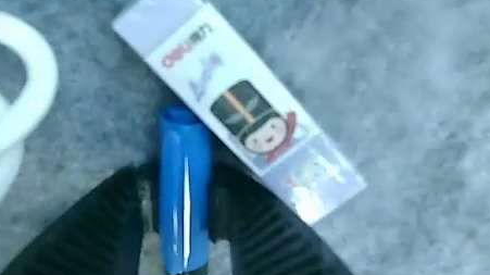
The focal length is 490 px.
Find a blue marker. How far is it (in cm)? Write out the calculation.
Pixel: (185, 138)
Endpoints: (158, 222), (207, 223)
Size in the image = √((207 - 158)² + (223 - 222)²) = 49 px
True size ≈ 1.1 cm
Distance from the camera = focal length · true size / size in the image = 490 · 1.1 / 49 = 11.0 cm
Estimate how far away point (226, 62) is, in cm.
10.0
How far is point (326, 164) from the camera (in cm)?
10.9
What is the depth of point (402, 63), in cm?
11.2
